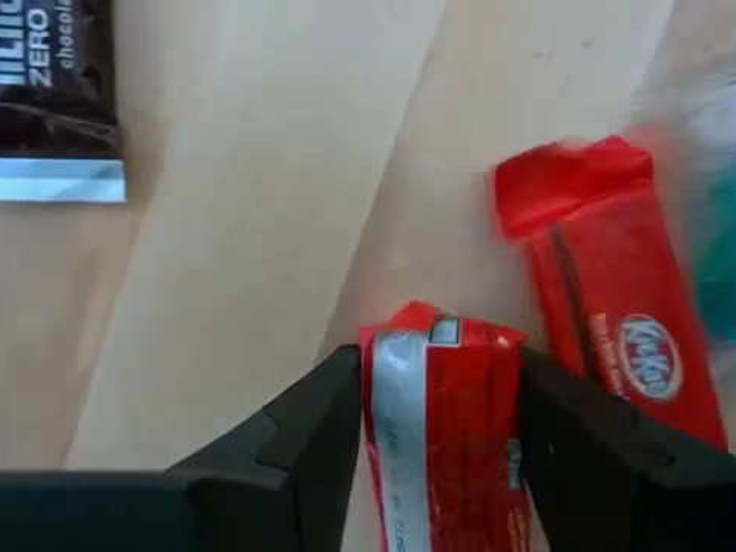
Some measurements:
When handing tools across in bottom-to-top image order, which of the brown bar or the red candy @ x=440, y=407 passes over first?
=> The red candy
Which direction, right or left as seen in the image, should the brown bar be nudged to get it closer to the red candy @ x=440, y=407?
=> Right
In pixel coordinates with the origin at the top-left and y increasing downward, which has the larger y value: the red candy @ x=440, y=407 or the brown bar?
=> The red candy
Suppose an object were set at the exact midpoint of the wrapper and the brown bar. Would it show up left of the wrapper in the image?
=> Yes
